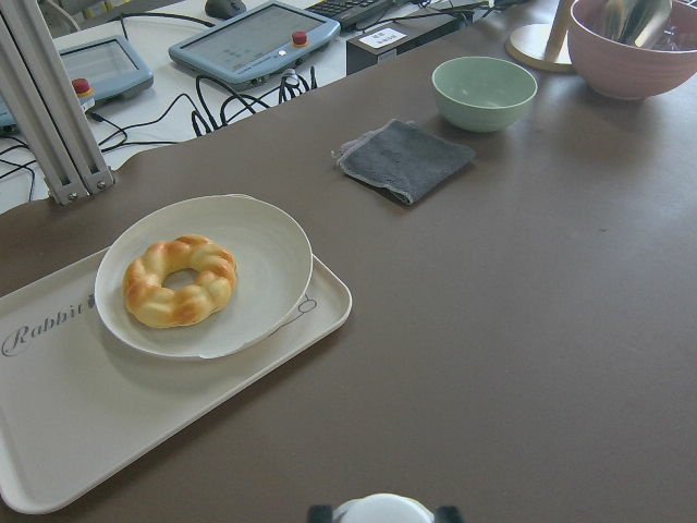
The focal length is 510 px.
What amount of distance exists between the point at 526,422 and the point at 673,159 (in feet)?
1.45

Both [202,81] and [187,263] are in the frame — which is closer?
[187,263]

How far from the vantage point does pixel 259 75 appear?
0.93m

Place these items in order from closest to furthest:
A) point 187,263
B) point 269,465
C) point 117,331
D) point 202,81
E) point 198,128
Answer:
point 269,465 → point 117,331 → point 187,263 → point 198,128 → point 202,81

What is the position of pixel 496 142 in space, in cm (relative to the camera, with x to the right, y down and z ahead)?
(19.2, -15.9, 66.1)

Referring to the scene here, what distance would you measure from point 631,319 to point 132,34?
111.1 centimetres

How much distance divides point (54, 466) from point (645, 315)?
51.9 centimetres

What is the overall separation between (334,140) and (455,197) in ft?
0.60

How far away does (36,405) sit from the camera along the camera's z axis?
1.344 feet

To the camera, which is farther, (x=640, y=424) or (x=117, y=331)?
(x=117, y=331)

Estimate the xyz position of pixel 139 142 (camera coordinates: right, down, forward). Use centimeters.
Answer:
(-34.3, -20.1, 83.1)

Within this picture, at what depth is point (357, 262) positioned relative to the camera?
20.40 inches

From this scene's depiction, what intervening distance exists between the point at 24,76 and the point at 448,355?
18.48 inches

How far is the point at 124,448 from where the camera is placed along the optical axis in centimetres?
38.7

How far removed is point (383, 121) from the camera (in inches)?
27.28

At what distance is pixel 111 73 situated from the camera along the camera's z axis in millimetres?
925

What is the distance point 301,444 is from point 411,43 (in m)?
0.79

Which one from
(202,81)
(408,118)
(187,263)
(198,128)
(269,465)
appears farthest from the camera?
(202,81)

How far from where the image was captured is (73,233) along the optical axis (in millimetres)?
542

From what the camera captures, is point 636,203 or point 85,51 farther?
point 85,51

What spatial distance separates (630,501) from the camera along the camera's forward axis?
364mm

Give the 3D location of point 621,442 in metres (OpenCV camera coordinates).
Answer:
(0.212, 0.139, 0.393)

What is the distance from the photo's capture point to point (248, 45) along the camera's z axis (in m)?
1.01
